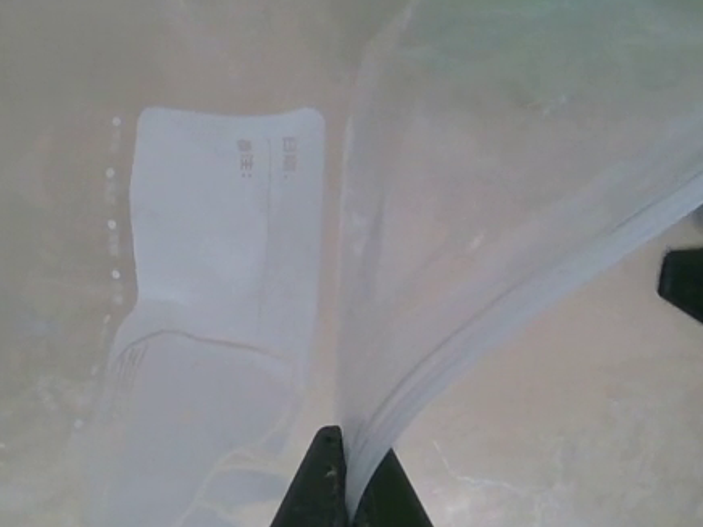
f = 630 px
* **sensor-to-zip-top bag @ 557,99 distance:** 0.376 m
* **depth reading for pixel 89,211:** 0.294 m
* **spatial distance the zip-top bag @ 557,99 to pixel 344,342:** 0.195 m
* **line length pixel 344,144 to pixel 332,402:** 0.137 m
* **lens-to-pixel 332,402 distance:** 0.328 m
